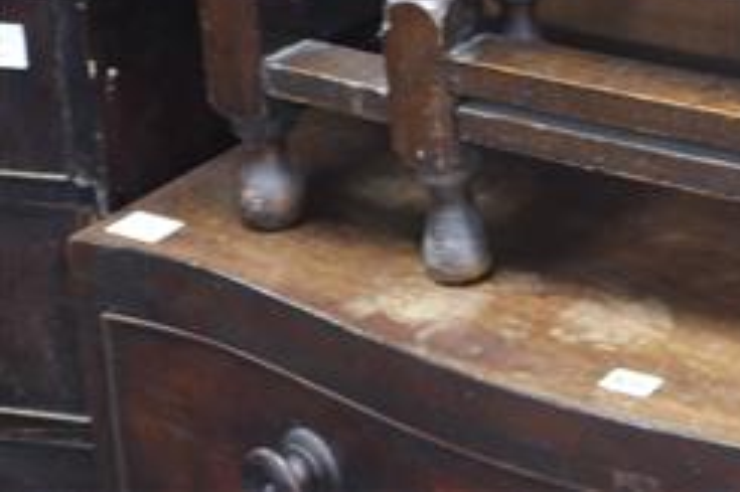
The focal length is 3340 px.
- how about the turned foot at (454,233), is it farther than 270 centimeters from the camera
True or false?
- false
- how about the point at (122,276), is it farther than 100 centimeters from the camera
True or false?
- true
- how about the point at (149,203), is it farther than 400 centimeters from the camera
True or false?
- false
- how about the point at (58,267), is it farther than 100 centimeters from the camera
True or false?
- true
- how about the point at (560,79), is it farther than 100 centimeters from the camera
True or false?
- true
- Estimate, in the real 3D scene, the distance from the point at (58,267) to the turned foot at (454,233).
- I'd say 30.9 centimeters.
